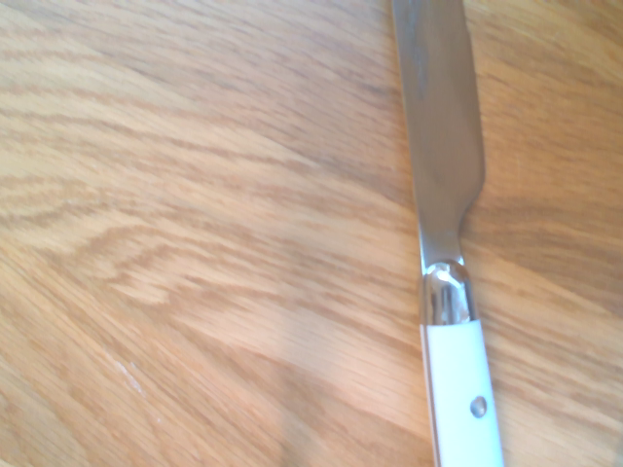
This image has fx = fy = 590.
Question: I need to know: is the knife seen at (450, 264) over 9.4 cm from the camera? Yes or no?
Answer: Yes.

Question: camera to the point at (538, 445) distance pls
Answer: 14.4 cm.

Question: Camera distance of the point at (600, 264)?
Answer: 14.3 cm.

Question: If I'm looking through this camera, how far away is the point at (380, 355)?
Answer: 14.5 cm.

